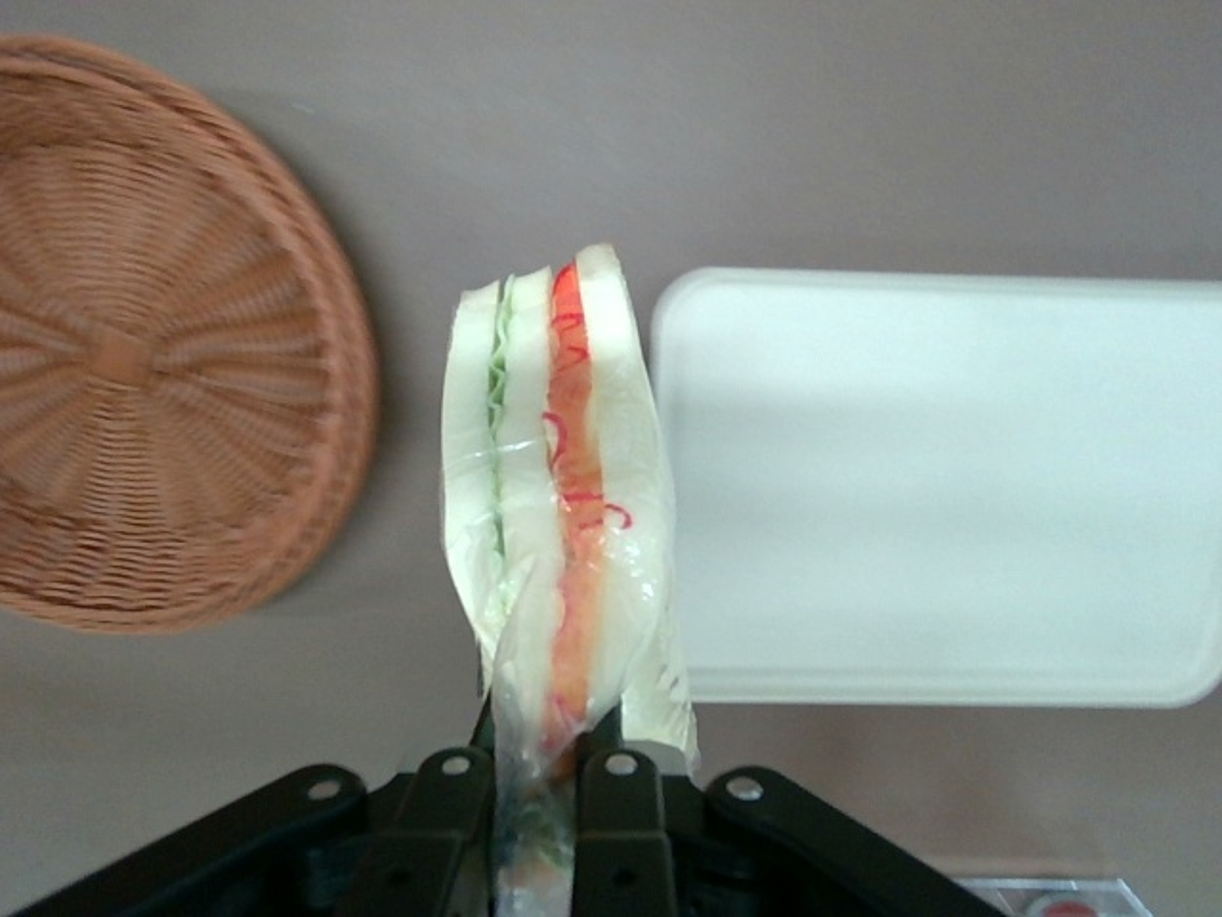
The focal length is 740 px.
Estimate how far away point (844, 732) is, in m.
0.491
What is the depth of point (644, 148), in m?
0.391
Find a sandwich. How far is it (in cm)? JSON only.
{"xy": [556, 480], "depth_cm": 15.9}
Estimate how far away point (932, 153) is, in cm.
39.5
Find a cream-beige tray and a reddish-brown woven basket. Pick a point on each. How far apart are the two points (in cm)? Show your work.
Cream-beige tray: pixel (936, 497), depth ≈ 44.6 cm
Reddish-brown woven basket: pixel (134, 365), depth ≈ 40.2 cm
Difference across the image ≈ 46.3 cm
Depth difference = 44.6 − 40.2 = 4.4 cm
Distance = √(difference across the image² + depth difference²) = √(46.3² + 4.4²) = 46.5 cm
